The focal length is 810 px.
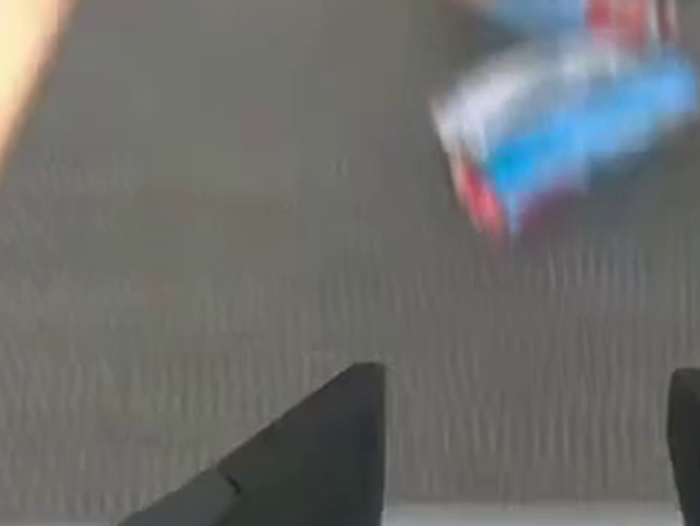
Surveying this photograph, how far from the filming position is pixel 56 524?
276 mm

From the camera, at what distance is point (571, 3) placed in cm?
38.6

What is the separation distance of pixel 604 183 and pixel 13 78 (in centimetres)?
28.5

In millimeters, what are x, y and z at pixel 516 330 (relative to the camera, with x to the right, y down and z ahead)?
(64, 26, 305)

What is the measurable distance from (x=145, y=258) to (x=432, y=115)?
142mm

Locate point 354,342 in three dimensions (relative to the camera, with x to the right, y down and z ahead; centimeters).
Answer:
(0.3, 3.0, 30.8)

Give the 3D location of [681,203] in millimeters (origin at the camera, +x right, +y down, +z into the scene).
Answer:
(143, -26, 336)

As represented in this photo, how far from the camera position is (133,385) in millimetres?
306

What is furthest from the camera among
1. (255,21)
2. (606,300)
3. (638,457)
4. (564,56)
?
(255,21)

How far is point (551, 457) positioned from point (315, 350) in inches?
3.75

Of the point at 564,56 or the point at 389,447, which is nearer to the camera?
the point at 389,447

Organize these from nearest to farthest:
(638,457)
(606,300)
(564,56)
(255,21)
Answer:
1. (638,457)
2. (606,300)
3. (564,56)
4. (255,21)

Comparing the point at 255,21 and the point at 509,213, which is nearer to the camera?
the point at 509,213

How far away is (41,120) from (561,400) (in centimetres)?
26.9

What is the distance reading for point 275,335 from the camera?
1.026ft

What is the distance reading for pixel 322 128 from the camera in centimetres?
37.8

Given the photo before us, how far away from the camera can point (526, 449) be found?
10.85 inches

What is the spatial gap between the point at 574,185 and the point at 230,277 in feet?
0.487

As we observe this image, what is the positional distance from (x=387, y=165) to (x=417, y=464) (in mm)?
141

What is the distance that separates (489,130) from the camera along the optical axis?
33.3 cm

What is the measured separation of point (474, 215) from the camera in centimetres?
33.9

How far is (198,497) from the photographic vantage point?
0.072m

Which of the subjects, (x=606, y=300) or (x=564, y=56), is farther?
(x=564, y=56)
